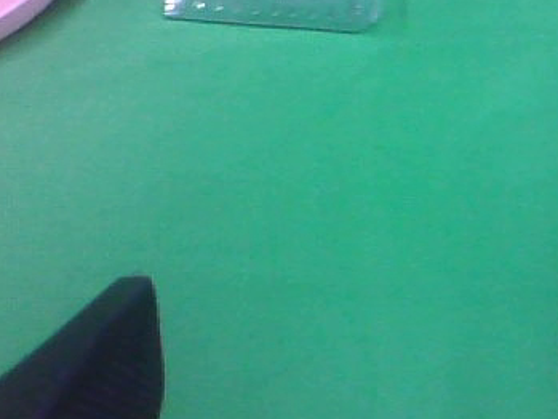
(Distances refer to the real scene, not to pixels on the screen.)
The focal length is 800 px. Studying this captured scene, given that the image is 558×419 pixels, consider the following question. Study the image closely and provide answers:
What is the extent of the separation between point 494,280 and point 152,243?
159 millimetres

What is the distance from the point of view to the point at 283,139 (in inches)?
15.92

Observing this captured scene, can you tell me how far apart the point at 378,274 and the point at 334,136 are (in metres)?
0.077

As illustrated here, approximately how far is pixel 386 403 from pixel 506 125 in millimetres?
152

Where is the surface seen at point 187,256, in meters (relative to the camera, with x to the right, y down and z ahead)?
(-0.042, 0.021, 0.380)

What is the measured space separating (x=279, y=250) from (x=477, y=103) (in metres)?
0.129

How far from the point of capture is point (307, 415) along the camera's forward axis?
34.3 cm

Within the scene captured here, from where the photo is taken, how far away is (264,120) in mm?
411

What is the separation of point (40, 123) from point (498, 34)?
0.247 m

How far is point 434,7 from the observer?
0.437 m

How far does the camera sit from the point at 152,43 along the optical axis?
438 mm

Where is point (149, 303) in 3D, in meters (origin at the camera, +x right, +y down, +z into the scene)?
(-0.019, 0.013, 0.122)

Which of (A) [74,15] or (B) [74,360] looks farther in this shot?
(A) [74,15]

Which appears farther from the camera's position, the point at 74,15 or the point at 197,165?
the point at 74,15

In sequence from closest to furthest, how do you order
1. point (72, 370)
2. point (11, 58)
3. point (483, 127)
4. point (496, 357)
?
point (72, 370) → point (496, 357) → point (483, 127) → point (11, 58)

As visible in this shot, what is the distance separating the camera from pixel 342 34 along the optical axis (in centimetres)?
43.2

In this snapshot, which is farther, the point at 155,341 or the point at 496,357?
the point at 496,357

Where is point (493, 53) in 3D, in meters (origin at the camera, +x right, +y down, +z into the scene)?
(0.116, -0.084, 0.419)

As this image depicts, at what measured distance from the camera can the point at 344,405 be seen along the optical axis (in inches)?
13.54

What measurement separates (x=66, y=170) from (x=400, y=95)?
17.2 centimetres

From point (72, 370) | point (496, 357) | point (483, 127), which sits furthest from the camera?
point (483, 127)

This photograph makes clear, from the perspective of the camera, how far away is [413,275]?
366mm

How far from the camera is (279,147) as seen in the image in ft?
1.321
